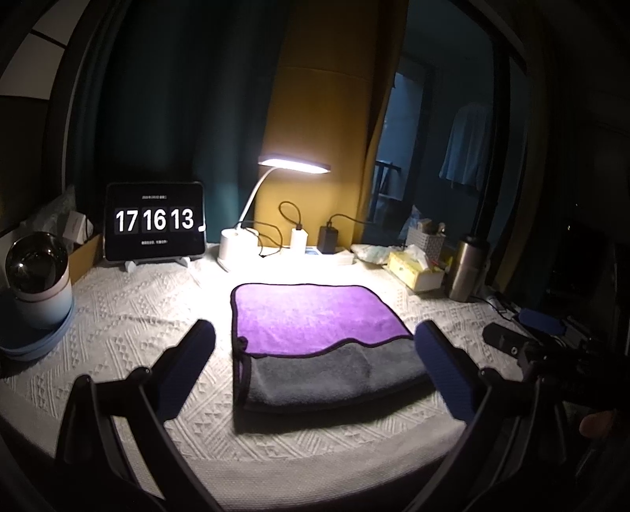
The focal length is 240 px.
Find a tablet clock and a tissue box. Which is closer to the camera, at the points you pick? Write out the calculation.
Tablet clock: at (152, 221), depth ≈ 44.7 cm
Tissue box: at (401, 264), depth ≈ 55.3 cm
Comparison: 44.7 < 55.3
Closer: tablet clock
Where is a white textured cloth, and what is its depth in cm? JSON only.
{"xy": [134, 315], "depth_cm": 29.1}
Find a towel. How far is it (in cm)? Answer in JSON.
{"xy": [311, 347], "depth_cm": 33.0}
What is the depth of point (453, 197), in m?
1.877
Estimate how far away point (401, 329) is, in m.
0.397
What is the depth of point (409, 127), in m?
2.198
